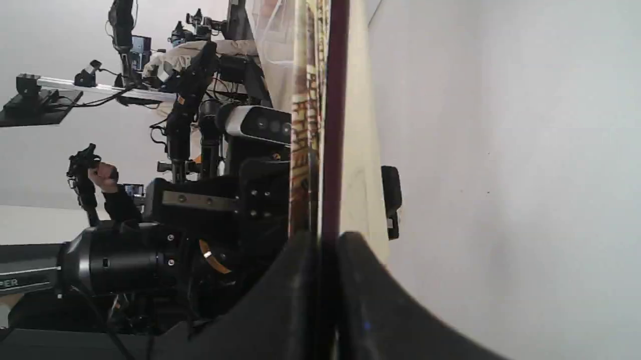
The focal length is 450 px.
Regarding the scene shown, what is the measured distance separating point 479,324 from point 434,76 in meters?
0.214

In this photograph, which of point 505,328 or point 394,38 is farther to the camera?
point 394,38

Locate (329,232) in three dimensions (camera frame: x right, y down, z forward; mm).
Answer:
(1, 17, 110)

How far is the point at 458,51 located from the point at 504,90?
75 millimetres

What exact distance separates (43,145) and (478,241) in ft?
11.827

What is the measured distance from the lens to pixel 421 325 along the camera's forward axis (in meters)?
0.071

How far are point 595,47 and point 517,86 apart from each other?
5.8 cm

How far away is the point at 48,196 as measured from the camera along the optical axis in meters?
3.266

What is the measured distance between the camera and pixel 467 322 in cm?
31.4

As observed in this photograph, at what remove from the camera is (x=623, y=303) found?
0.212 m

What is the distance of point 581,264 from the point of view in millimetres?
237

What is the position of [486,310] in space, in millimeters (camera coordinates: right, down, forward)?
(107, 96, 299)

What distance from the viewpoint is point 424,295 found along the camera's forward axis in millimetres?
368

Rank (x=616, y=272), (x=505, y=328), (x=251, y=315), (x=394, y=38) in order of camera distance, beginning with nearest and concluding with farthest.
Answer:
(x=251, y=315) → (x=616, y=272) → (x=505, y=328) → (x=394, y=38)

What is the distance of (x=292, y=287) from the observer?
8.4 cm

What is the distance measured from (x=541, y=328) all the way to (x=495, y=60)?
0.185 meters

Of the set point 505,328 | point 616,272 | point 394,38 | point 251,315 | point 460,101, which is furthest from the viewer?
point 394,38

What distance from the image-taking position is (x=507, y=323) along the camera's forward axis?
0.915 ft

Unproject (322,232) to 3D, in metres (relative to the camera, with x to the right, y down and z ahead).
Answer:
(0.000, 0.017, 0.111)

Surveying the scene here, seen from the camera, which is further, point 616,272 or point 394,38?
point 394,38

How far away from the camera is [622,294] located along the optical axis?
0.213 metres

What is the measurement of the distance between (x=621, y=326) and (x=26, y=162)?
12.332 ft

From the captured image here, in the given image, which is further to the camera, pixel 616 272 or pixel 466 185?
pixel 466 185
